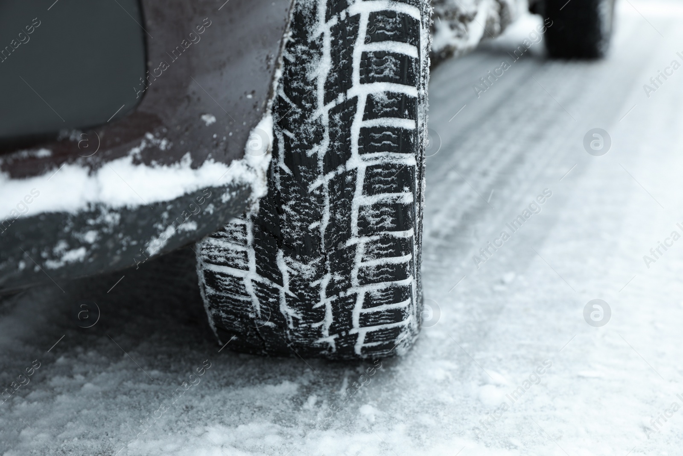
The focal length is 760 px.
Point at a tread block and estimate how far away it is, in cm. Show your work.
Pixel: (341, 57)
Edges: (333, 99), (344, 2)
Span in pixels = √((344 − 333)² + (99 − 2)²) = 98 px
Actual span ≈ 9.5 cm
Depth = focal length × actual span ÷ span in pixels = 760 × 9.5 ÷ 98 = 73.7 cm
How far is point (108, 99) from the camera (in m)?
0.62
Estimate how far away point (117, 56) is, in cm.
62.0
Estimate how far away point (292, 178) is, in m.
0.78
